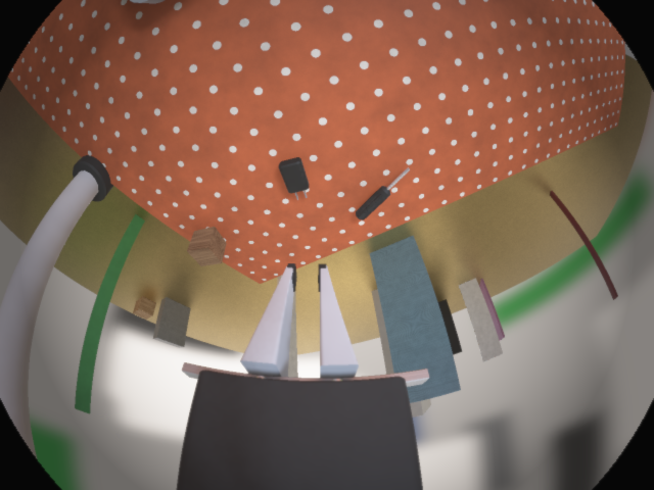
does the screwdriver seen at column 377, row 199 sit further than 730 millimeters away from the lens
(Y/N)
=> N
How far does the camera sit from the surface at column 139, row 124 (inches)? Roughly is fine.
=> 8 inches
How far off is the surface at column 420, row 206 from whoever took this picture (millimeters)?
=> 368 millimeters
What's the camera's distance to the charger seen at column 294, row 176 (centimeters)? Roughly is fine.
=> 28 centimeters
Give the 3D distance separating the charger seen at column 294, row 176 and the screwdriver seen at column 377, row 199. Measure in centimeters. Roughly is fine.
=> 13 centimeters
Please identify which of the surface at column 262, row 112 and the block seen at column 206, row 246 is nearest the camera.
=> the surface at column 262, row 112
